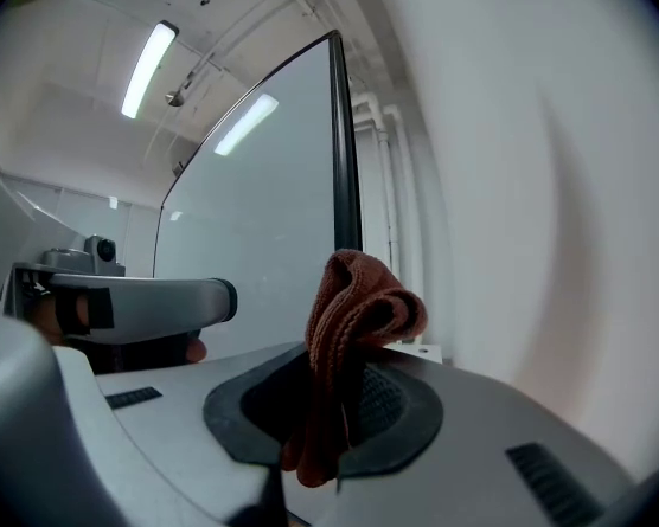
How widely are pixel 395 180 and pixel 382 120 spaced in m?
0.601

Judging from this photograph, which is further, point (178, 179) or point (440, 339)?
point (440, 339)

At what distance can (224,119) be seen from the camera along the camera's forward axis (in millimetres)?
354

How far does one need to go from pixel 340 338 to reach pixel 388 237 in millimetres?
1489

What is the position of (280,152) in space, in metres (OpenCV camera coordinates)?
(-0.065, -0.148, 0.208)

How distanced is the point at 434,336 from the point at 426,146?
5.564 ft

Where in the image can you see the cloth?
(356,309)

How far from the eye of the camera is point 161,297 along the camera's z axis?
66 mm

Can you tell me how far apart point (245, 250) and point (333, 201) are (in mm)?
147

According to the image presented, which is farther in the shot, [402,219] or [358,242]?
[402,219]

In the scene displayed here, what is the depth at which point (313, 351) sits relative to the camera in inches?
3.27

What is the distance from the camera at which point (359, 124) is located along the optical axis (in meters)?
1.516

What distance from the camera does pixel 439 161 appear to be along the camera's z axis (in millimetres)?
1204

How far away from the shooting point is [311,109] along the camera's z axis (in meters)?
0.182

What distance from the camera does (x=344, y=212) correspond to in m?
0.147

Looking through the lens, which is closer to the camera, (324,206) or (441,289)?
(324,206)

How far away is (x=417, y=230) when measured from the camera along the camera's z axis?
53.64 inches

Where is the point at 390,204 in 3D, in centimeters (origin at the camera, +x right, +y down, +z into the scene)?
(52.9, -50.8, 145.6)
